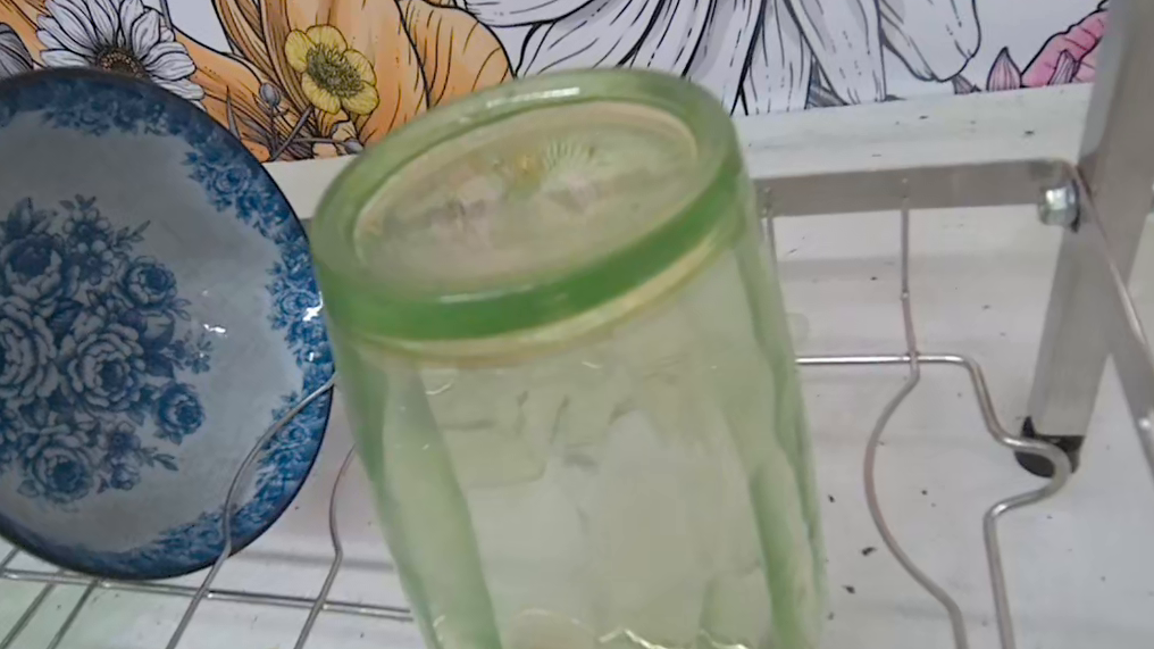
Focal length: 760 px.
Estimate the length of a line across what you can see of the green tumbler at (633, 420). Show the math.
True span ≈ 6.4 cm
Edge pixels: (374, 492), (796, 375)
Span in pixels = √((796 - 374)² + (492 - 375)²) = 438 px
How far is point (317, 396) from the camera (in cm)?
23.7
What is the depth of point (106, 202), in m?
0.219
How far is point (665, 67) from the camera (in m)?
0.439
